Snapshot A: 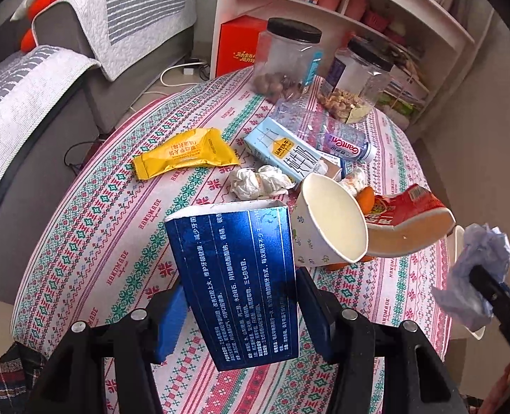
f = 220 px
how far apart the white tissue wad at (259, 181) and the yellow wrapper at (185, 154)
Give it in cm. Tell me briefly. Best guess: 11 cm.
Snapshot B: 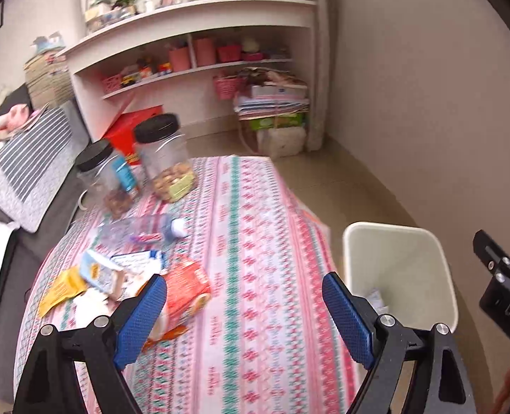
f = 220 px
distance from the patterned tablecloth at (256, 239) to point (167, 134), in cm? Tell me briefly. 24 cm
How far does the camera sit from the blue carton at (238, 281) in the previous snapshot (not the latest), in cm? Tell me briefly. I'd estimate 10 cm.
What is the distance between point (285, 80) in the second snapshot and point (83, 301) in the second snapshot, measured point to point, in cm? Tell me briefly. About 98 cm.
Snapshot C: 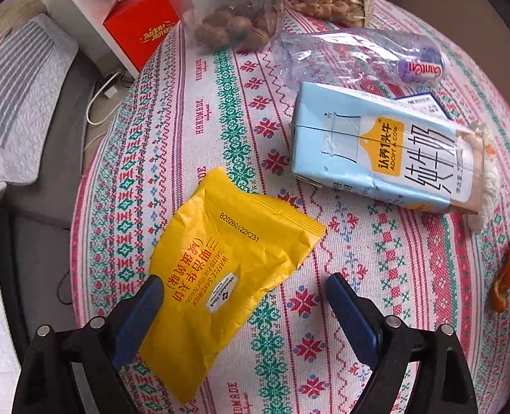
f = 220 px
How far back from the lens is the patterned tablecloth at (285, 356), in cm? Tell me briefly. It's about 10 cm away.
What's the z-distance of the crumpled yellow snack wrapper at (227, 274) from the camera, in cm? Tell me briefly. Roughly 11 cm.
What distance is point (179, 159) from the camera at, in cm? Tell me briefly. I'd say 15 cm.
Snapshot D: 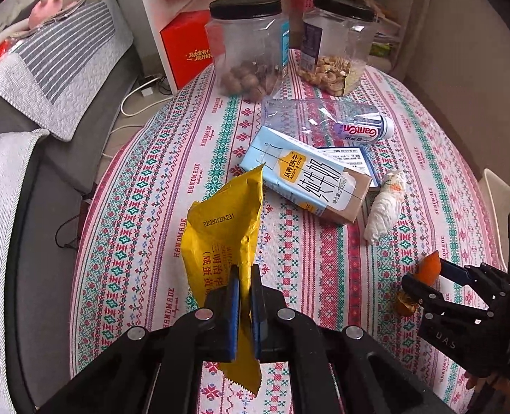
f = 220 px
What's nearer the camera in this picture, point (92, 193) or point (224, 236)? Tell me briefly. That's point (224, 236).
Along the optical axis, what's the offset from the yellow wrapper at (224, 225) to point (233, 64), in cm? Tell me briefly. About 13 cm.
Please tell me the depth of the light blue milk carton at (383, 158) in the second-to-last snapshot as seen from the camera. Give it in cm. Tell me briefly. About 9 cm from the camera.
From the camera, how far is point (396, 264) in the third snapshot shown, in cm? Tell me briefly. Close to 11 cm.
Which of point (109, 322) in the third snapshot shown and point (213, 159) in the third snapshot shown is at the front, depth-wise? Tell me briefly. I'd say point (109, 322) in the third snapshot shown.
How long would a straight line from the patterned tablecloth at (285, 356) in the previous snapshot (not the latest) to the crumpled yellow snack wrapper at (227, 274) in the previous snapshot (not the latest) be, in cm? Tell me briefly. roughly 6 cm
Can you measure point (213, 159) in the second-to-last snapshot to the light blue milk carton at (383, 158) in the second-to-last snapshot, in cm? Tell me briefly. That's roughly 11 cm.
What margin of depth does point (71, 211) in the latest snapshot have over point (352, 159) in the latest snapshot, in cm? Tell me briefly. The gap is 20 cm.
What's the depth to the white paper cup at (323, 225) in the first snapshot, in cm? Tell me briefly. It's 18 cm away.
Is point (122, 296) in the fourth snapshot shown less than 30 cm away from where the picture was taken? Yes
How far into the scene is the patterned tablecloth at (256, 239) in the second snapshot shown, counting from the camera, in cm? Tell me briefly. Its depth is about 35 cm.
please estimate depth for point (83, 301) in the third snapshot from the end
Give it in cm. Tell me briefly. It's roughly 20 cm from the lens.
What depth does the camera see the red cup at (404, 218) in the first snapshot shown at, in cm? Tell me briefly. Its depth is about 19 cm.
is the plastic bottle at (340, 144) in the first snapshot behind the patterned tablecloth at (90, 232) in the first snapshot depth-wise Yes
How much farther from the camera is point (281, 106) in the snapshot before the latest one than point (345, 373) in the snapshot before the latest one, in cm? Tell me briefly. by 6 cm
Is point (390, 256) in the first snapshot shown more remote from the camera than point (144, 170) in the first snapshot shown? No
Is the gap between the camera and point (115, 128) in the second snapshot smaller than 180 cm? Yes
